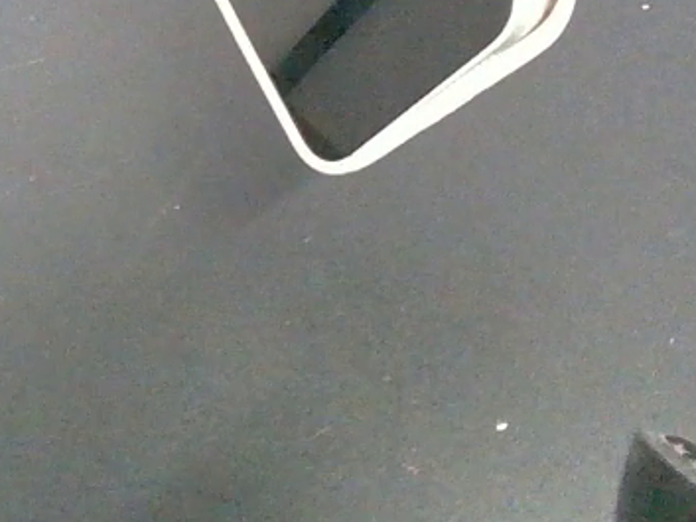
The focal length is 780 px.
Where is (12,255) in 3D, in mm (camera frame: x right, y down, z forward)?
(-107, -2, 240)

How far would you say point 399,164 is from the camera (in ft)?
0.889

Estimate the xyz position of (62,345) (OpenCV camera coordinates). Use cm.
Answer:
(-8.5, 2.5, 22.6)

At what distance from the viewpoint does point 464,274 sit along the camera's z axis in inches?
9.90

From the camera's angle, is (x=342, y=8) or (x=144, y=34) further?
(x=144, y=34)

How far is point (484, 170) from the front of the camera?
273 millimetres

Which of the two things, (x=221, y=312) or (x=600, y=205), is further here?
(x=600, y=205)

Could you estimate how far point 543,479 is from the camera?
0.728ft

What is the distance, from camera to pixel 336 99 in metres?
0.186

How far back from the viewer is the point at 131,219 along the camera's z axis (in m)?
0.250

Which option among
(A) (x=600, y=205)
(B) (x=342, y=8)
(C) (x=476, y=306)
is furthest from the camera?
(A) (x=600, y=205)

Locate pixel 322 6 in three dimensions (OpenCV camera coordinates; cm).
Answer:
(-0.6, -6.1, 18.3)

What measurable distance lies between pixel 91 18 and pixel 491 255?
17.9 centimetres

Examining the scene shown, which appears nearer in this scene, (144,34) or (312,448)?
(312,448)

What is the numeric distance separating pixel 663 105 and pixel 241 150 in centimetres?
15.8

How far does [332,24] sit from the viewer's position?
0.182m

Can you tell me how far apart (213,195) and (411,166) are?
0.226 feet

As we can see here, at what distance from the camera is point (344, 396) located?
22.8 cm

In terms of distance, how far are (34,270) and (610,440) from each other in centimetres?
17.9

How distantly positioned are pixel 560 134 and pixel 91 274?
0.559 feet

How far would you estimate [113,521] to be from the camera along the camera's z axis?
0.204m

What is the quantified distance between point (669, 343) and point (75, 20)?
241 mm

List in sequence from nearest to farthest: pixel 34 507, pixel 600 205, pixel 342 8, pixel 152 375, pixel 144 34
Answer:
1. pixel 342 8
2. pixel 34 507
3. pixel 152 375
4. pixel 600 205
5. pixel 144 34
